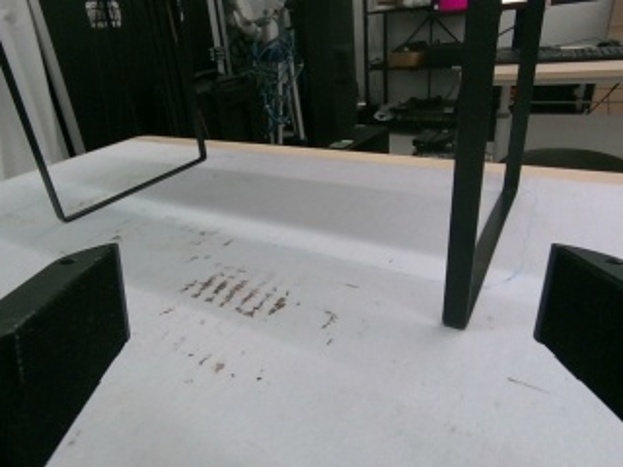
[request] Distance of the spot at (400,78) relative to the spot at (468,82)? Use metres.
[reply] It comes to 3.30 m.
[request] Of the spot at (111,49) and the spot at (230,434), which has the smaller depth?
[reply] Closer: the spot at (230,434)
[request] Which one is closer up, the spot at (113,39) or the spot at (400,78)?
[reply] The spot at (113,39) is nearer.
